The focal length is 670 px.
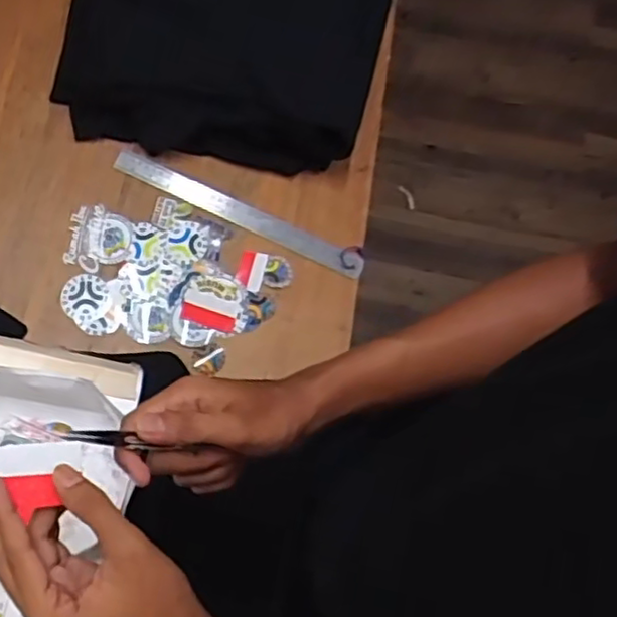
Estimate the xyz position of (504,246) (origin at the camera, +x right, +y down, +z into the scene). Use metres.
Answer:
(0.456, -0.141, 1.895)

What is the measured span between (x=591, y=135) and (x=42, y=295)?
1.683 meters

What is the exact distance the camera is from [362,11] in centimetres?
143.5

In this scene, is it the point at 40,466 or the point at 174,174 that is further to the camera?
the point at 174,174

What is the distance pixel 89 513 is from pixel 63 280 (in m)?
0.477

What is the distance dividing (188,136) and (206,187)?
0.065 m

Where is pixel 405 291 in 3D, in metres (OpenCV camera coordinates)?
(0.210, -0.030, 1.770)

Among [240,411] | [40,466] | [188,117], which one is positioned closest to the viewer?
[40,466]

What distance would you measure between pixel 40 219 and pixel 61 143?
0.348 feet

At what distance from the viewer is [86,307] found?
760mm

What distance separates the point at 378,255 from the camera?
5.857 feet

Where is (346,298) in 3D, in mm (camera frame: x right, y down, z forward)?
(35, -7, 845)

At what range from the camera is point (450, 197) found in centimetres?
188.7

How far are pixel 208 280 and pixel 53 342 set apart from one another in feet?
0.656

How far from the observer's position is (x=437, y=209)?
186.7cm

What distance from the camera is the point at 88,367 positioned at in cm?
58.1

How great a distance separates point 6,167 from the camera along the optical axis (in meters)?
0.794

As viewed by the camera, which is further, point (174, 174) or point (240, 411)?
point (174, 174)

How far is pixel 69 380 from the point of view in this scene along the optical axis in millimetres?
525

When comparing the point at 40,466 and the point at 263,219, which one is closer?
the point at 40,466

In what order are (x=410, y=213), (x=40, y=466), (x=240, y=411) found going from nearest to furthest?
(x=40, y=466)
(x=240, y=411)
(x=410, y=213)

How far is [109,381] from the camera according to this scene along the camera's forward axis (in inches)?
22.88
